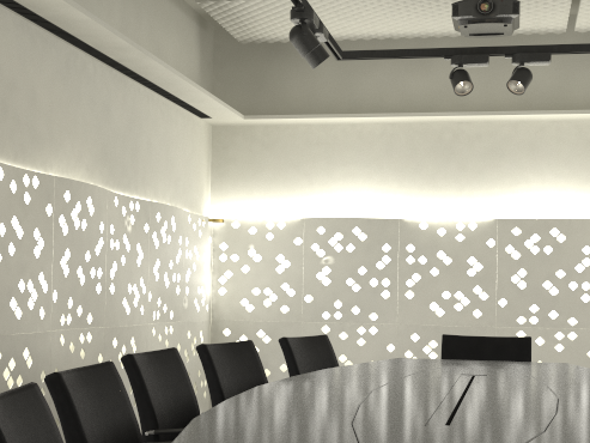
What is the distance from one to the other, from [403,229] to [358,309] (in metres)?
0.60

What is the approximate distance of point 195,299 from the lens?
663cm

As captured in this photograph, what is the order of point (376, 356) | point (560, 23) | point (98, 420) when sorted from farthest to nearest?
point (376, 356)
point (560, 23)
point (98, 420)

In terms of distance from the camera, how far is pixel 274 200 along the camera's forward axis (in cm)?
686

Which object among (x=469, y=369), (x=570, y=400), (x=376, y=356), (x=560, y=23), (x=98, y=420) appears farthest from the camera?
(x=376, y=356)

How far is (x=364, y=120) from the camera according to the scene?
6.65 m

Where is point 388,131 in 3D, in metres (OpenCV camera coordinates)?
(0.59, -0.57, 6.74)

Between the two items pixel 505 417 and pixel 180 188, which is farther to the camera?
pixel 180 188

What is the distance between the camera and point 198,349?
361 centimetres

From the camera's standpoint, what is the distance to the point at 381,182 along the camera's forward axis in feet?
22.1

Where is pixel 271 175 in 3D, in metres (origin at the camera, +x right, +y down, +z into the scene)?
(-0.16, -0.30, 6.88)

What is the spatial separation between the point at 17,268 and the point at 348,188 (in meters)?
3.04

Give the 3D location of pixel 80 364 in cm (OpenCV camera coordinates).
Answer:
(-97, 64, 475)

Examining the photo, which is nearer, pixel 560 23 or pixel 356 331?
pixel 560 23

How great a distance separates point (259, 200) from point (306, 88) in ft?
2.57

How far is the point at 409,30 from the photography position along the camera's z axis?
6.30m

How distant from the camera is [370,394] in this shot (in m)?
2.95

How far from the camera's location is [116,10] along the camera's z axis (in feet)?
17.5

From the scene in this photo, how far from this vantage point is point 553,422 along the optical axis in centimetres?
237

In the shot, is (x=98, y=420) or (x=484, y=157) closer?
(x=98, y=420)

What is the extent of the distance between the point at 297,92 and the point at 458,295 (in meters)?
1.66

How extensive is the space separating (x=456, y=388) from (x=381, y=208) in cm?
355

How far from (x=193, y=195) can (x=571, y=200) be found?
2.31 metres
